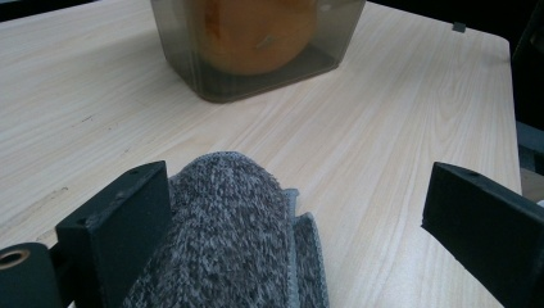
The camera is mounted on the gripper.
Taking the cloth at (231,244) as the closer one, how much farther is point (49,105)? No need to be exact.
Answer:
0.12 metres
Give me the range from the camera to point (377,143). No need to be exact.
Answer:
0.26 metres
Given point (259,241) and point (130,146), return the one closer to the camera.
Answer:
point (259,241)
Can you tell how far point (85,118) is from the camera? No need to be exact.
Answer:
0.24 metres
